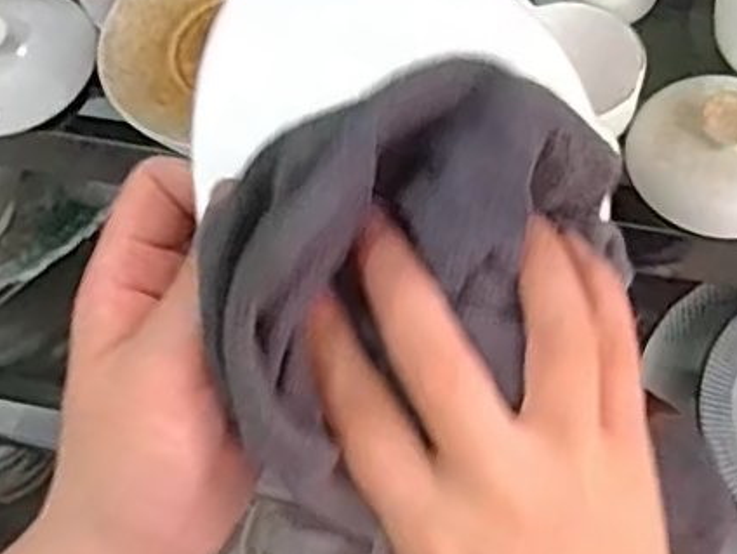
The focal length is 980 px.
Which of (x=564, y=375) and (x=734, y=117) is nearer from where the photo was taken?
(x=564, y=375)

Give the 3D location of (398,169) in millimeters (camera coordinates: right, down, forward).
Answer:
(8, -29, 258)

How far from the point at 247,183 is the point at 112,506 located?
0.091m

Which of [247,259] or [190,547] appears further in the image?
[190,547]

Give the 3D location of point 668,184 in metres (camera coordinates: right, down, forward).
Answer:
(0.148, -0.045, 0.475)

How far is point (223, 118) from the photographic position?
0.959ft

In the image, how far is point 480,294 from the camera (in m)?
0.256

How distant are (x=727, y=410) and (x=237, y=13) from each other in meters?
0.543

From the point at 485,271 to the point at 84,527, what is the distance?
0.125 m

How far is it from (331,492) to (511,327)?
2.57 inches

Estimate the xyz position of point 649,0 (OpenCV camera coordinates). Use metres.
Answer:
(0.154, -0.151, 0.521)

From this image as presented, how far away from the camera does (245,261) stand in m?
0.247

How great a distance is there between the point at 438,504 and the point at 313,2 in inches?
6.42

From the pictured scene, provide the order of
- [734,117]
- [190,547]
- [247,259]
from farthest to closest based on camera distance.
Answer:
1. [734,117]
2. [190,547]
3. [247,259]

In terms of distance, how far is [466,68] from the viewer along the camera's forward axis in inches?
9.66

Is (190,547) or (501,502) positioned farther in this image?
(190,547)

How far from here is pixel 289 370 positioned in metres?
0.253

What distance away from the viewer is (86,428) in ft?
0.877

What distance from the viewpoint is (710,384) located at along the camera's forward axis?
2.357 feet

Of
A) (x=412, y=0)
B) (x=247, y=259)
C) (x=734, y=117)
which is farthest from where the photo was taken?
(x=734, y=117)

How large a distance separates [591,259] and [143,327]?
0.404 ft

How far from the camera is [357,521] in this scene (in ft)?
0.883

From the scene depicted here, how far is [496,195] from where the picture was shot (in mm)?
249
